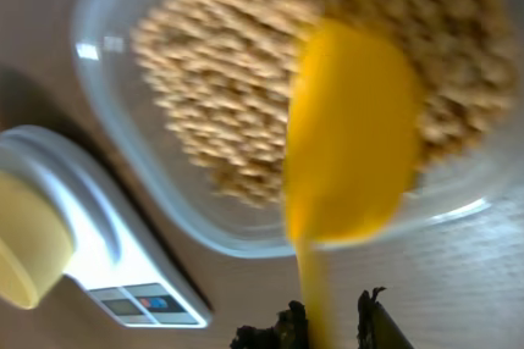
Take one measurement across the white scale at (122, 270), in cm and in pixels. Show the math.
Real size ≈ 21.8 cm
Edges: (12, 129), (169, 328)
Apparent size = √((169 - 12)² + (328 - 129)²) = 253 px
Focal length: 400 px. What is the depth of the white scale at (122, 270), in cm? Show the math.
Depth = focal length × real size / apparent size = 400 × 21.8 / 253 = 34.5 cm
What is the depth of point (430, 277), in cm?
22.9
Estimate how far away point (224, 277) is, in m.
0.324
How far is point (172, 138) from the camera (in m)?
0.176
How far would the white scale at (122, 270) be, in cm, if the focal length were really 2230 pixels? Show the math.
Depth = focal length × real size / apparent size = 2230 × 21.8 / 253 = 192.2 cm
